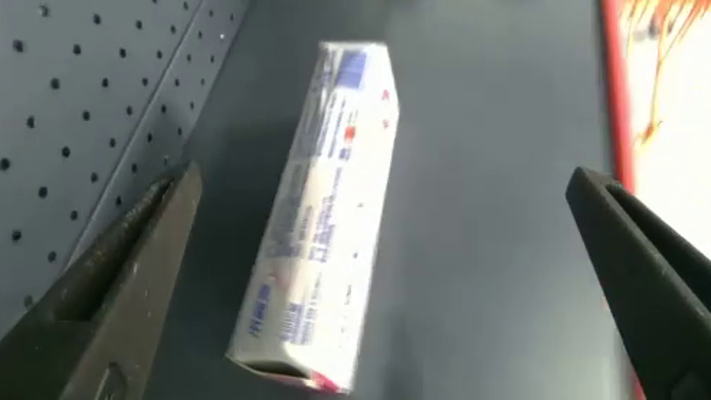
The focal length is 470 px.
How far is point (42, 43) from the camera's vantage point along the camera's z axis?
0.225 m

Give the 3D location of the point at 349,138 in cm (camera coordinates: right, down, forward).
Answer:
(-0.3, -3.2, 24.7)

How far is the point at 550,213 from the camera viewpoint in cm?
27.1

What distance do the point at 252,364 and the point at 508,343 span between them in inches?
4.99

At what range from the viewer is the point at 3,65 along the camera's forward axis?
0.207 m

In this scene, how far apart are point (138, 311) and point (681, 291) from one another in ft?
0.328

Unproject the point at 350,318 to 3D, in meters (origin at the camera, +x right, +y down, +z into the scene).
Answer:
(-0.002, 0.059, 0.233)

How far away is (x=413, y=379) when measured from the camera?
9.22 inches

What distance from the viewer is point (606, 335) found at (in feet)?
0.762

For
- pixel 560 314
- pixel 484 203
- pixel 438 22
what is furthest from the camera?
pixel 438 22

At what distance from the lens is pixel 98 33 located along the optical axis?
0.258m

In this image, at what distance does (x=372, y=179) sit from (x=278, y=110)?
0.123 metres

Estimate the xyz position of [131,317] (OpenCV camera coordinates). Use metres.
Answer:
(-0.042, 0.022, 0.086)

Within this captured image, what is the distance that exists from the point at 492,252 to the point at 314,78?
0.468 feet

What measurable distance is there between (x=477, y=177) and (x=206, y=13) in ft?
0.776

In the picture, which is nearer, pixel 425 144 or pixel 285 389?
pixel 285 389

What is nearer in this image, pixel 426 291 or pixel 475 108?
pixel 426 291

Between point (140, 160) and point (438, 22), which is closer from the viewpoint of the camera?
point (140, 160)

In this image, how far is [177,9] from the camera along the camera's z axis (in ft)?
1.067

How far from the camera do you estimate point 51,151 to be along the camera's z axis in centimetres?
23.3

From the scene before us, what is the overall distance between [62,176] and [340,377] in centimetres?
17.5

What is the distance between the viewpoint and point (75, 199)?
249 mm

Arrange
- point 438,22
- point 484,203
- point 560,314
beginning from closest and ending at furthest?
point 560,314
point 484,203
point 438,22
